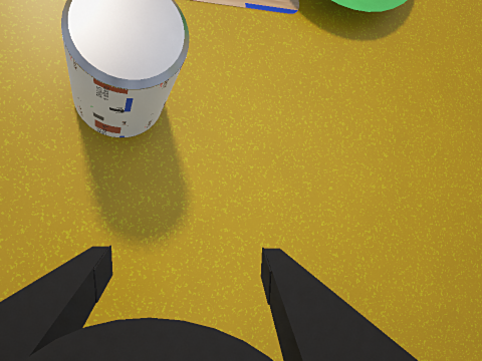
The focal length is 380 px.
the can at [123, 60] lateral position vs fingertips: left: 41 mm
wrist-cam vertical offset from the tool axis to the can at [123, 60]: up: 85 mm
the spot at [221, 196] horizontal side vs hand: right
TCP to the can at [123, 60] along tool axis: 82 mm
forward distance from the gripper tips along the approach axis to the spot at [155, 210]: 160 mm
